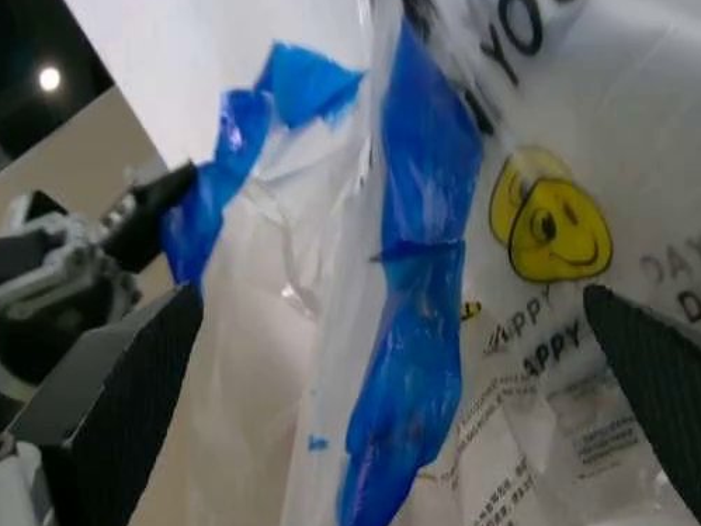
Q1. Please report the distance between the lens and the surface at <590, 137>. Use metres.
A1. 0.237 m

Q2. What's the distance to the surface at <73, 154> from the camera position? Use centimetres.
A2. 228.1 cm

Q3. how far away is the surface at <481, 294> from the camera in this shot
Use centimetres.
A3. 36.4 cm

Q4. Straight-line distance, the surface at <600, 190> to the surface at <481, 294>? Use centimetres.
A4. 12.9 cm

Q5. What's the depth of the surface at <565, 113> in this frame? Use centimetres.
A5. 24.5 cm

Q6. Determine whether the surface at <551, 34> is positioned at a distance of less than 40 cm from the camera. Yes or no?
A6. yes

